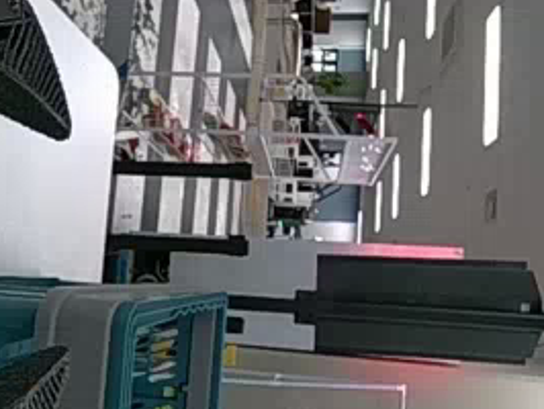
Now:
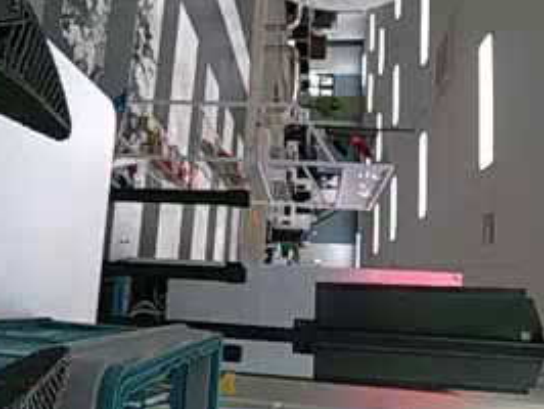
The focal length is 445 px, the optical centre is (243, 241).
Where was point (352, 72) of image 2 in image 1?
[356, 47]
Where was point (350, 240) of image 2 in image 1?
[352, 218]
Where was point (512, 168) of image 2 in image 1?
[516, 144]
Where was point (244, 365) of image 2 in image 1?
[246, 336]
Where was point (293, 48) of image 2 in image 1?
[296, 21]
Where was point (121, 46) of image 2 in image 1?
[122, 16]
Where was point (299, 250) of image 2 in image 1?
[301, 228]
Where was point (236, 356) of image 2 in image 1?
[238, 328]
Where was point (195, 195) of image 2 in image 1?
[197, 168]
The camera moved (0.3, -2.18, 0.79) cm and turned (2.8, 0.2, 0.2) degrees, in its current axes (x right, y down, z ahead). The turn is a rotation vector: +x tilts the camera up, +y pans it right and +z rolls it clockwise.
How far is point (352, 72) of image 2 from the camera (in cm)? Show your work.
Same point in image 1: (356, 47)
Lens distortion: small
Without the rotation = (356, 47) rotated by (-2.8, -0.2, -0.2) degrees = (352, 72)
Parallax in x = 352 - 352 = 0 px, too small to triangulate
Depth by eye ≈ 603.3 cm
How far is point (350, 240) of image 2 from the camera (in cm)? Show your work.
Same point in image 1: (352, 218)
Lens distortion: small
Without the rotation = (352, 218) rotated by (-2.8, -0.2, -0.2) degrees = (350, 239)
Parallax in y = 239 - 240 = -1 px, too small to triangulate
Depth by eye ≈ 573.1 cm
